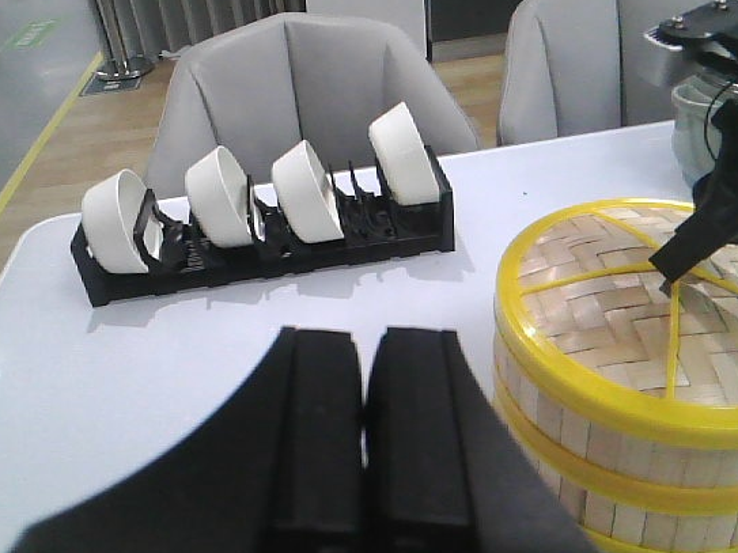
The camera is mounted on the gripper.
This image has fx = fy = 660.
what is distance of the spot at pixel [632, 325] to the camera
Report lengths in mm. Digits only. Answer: 407
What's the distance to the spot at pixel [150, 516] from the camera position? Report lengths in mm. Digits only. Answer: 67
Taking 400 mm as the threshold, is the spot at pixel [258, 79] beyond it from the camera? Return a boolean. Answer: true
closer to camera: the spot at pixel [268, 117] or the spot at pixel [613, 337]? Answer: spot at pixel [613, 337]
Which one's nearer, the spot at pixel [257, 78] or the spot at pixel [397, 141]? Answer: spot at pixel [397, 141]
